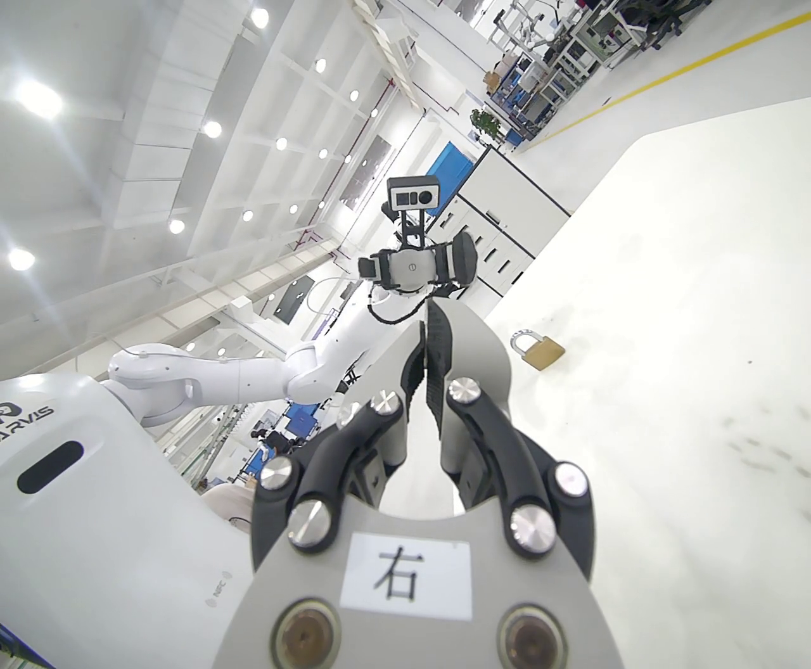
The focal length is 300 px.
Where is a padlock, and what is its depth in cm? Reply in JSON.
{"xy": [538, 349], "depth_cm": 38.4}
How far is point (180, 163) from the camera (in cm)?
333.3
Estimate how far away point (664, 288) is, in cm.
29.2
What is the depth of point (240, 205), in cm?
465.5
